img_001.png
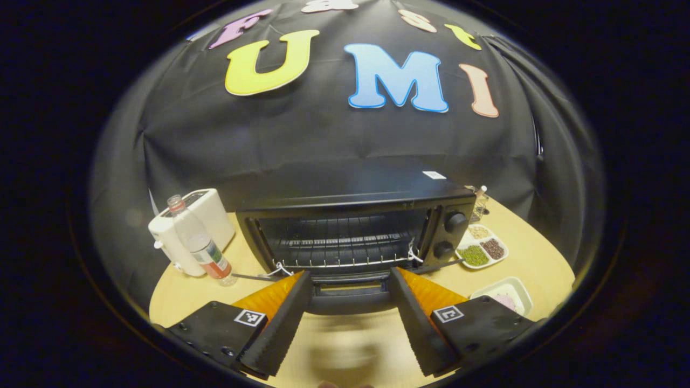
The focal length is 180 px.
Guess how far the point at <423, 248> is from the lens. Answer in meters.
0.259 m.
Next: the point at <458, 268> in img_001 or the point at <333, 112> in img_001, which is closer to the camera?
The point at <458, 268> in img_001.
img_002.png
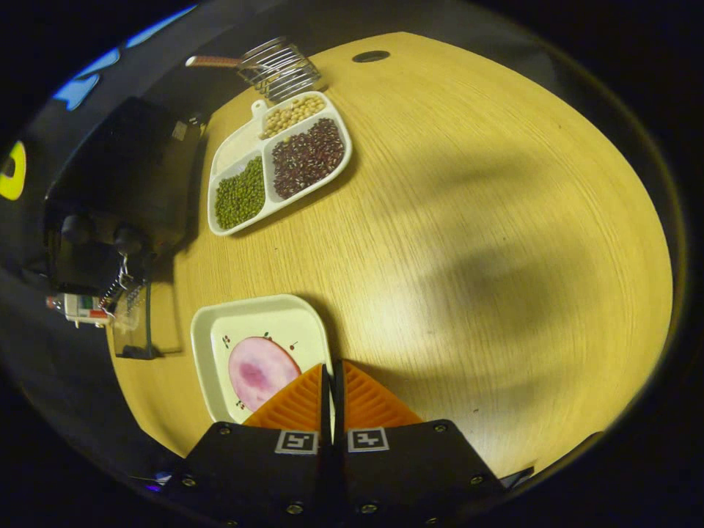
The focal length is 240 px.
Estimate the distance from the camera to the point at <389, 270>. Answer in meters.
0.143 m.
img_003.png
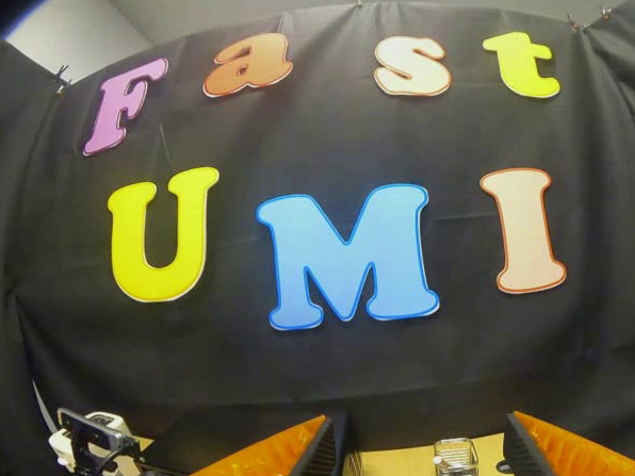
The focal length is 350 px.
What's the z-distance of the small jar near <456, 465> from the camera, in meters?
0.420 m.
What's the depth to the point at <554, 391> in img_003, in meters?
0.562 m.
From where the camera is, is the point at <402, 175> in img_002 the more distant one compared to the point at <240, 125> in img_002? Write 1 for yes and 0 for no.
0
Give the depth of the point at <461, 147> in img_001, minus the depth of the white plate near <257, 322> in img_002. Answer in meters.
0.352 m.
